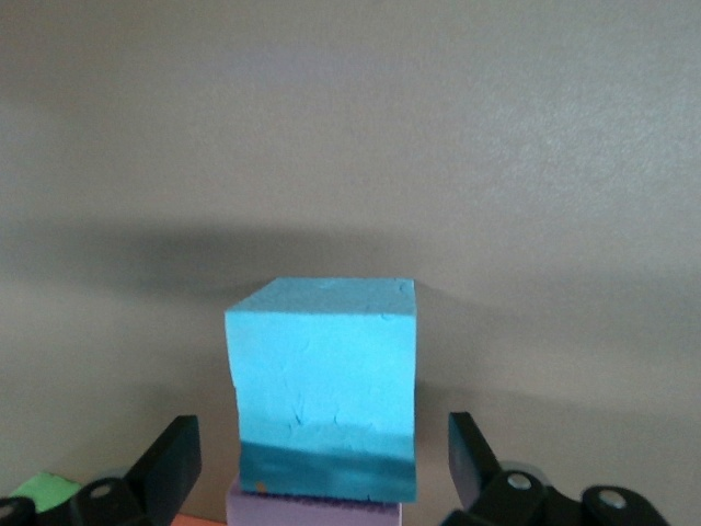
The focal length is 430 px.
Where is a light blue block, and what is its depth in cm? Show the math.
Position in the image: (322, 347)
Opposite edges: (237, 390), (413, 390)
Size in the image = 413 − 237 = 176 px
Physical size ≈ 5.5 cm
Depth = focal length × physical size / size in the image = 430 × 5.5 / 176 = 13.4 cm
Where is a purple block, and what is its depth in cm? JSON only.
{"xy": [246, 509], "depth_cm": 13.6}
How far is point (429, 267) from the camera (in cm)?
17.7
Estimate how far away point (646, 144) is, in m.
0.16
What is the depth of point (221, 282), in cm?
18.8
